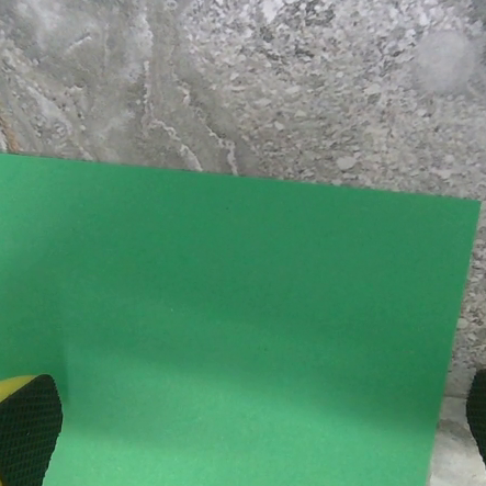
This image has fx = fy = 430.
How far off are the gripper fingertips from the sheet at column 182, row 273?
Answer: 0.032 m
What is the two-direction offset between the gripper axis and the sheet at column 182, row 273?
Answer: left 0.018 m; up 0.024 m
